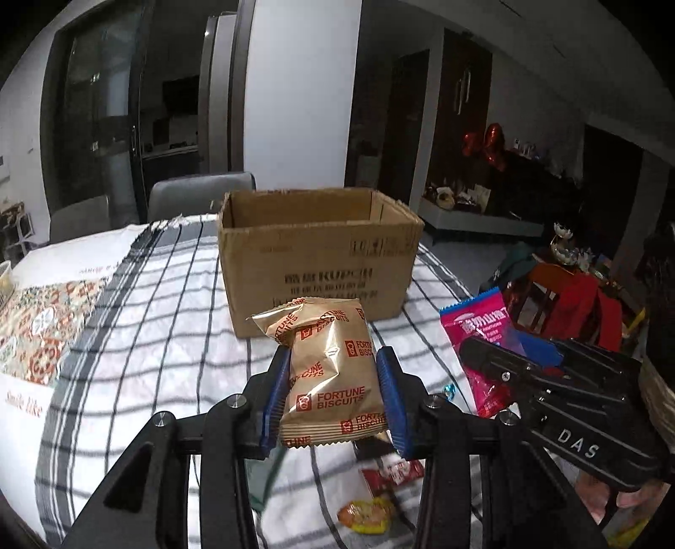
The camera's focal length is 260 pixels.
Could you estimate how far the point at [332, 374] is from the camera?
3.7in
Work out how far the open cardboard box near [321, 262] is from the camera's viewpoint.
10.9in
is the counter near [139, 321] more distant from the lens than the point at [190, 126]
No
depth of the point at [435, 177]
92.2in
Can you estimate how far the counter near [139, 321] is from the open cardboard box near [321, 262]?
11.8in
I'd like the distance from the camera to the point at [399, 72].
93.4in
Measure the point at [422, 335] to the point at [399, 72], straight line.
138.0in
